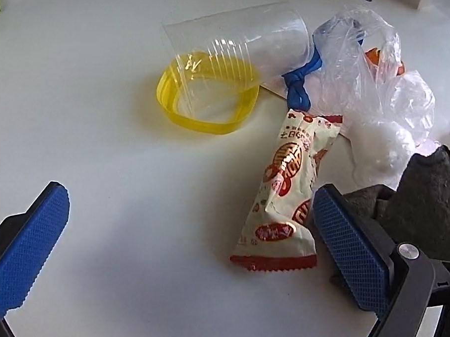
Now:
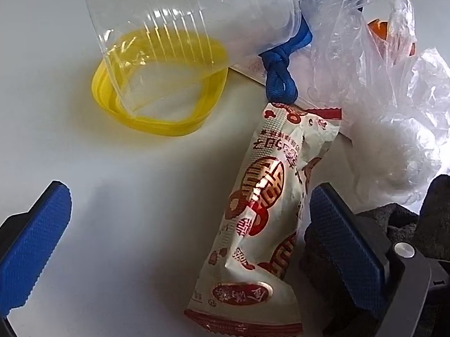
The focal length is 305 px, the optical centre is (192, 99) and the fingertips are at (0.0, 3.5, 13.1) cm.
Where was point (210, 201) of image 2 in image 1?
[246, 180]
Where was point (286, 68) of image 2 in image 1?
[302, 86]
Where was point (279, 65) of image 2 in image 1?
[297, 83]
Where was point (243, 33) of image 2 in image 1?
[270, 59]
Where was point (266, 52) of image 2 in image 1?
[288, 73]
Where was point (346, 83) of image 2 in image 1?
[346, 97]
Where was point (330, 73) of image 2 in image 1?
[334, 89]
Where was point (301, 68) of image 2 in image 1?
[313, 86]
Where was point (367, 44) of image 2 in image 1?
[362, 68]
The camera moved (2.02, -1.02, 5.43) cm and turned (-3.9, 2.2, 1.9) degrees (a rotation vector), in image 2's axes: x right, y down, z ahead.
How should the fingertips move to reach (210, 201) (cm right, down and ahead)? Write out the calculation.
In image 1: (246, 180)
Lens distortion: small
With the camera's turn undone = (246, 180) rotated by (3.9, -2.2, -1.9) degrees = (236, 156)
Parallax in y = 156 − 201 = -45 px
Pixels from centre = 156 − 99 = 57 px
Depth = (focal length × move down − pixels from centre × move ahead) ÷ parallax = (305 × (-1.02) − 57 × 5.43) ÷ (-45) = (-311.1 − 309.51) ÷ (-45) = -620.61 ÷ (-45) = 13.8 cm
Right of the camera ≈ 0.8 cm
Down from the camera ≈ 4.8 cm
Offset = (right, down, depth) − fingertips = (0.8, 4.8, 13.8) − (0.0, 3.5, 13.1) = (0.8, 1.3, 0.7) cm
Between the fingers? maybe
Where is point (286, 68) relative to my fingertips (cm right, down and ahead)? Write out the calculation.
In image 1: (302, 86)
Lens distortion: small
With the camera's turn undone = (302, 86) rotated by (3.9, -2.2, -1.9) degrees = (289, 62)
Parallax in y = 62 − 68 = -6 px, too small to triangulate
Depth ≈ 16.3 cm
Right of the camera ≈ 5.2 cm
Down from the camera ≈ -1.7 cm
Offset = (right, down, depth) − fingertips = (5.2, -1.7, 16.3) − (0.0, 3.5, 13.1) = (5.2, -5.2, 3.2) cm
Between the fingers? no
